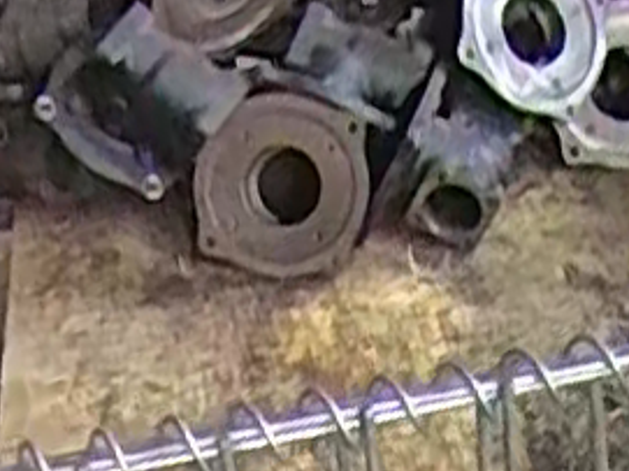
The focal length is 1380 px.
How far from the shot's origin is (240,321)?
1.187 metres

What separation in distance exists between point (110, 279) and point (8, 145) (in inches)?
6.22

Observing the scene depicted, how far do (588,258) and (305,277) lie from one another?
0.814ft

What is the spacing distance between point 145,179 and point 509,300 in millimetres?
334

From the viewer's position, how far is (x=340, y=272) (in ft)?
3.952

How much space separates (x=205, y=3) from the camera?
1.143 meters

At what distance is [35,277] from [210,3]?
0.318 meters

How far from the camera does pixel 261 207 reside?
46.61 inches

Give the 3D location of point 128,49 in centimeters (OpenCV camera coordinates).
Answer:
(-14.8, -14.8, 111.3)

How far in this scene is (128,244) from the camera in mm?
1298

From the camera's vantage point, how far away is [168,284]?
4.091 ft

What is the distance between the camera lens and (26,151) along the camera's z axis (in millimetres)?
1318

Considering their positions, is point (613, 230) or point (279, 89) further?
point (613, 230)

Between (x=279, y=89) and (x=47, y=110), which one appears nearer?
(x=279, y=89)

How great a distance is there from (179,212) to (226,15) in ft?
0.594

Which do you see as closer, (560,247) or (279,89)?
(279,89)

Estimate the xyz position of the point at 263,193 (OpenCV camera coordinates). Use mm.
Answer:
(-43, -36, 1179)

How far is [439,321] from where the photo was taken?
3.765ft

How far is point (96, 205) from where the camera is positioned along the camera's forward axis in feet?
4.243

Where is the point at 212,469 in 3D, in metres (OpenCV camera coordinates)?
(-0.036, 0.083, 0.487)

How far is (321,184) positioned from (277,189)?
4.4 centimetres
